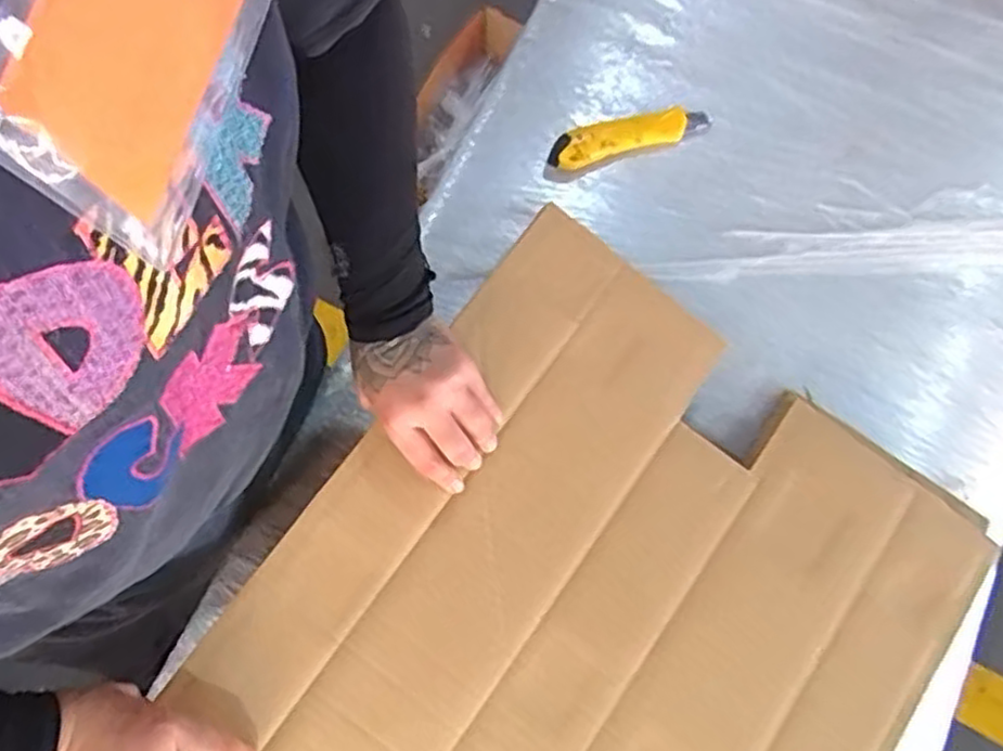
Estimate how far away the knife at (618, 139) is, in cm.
72.1
